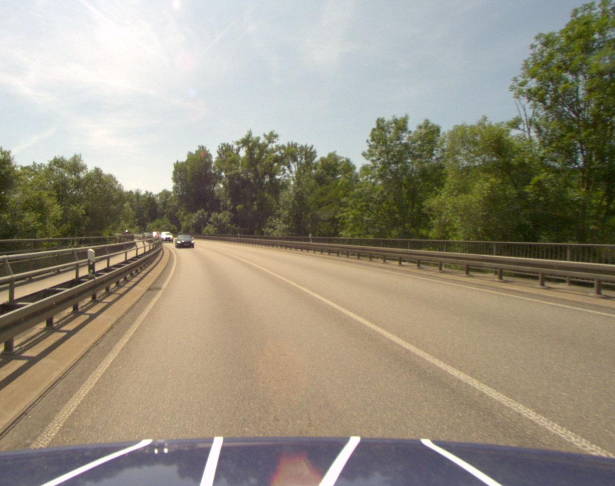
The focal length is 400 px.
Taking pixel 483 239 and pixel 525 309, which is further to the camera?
pixel 483 239

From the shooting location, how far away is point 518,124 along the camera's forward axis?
19533 mm

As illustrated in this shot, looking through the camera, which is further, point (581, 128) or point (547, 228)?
point (547, 228)

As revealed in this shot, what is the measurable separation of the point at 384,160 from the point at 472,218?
55.0 feet

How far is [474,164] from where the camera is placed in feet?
71.7

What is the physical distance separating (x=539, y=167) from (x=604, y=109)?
2.58 meters

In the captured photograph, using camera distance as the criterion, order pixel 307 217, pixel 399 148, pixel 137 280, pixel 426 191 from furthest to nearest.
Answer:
pixel 307 217, pixel 426 191, pixel 399 148, pixel 137 280

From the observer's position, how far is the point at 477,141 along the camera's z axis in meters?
20.9

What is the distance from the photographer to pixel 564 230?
18.9 m

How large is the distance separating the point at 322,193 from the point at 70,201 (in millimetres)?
40341

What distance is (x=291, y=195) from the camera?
221 ft

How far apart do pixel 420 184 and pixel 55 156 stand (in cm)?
4785

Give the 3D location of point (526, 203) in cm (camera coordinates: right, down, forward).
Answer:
(875, -169, 1936)

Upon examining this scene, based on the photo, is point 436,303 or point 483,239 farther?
point 483,239

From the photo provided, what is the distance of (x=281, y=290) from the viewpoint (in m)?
11.7

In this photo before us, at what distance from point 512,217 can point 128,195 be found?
51.0 meters

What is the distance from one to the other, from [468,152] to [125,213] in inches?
2006

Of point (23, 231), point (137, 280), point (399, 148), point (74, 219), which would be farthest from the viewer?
point (74, 219)

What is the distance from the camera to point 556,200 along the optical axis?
57.9 feet

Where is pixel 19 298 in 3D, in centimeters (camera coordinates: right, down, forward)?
(-679, 134, 830)

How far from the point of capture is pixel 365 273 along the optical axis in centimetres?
1596

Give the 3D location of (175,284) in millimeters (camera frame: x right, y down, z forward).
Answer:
(-4472, 1377, 12824)

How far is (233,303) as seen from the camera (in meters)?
9.29
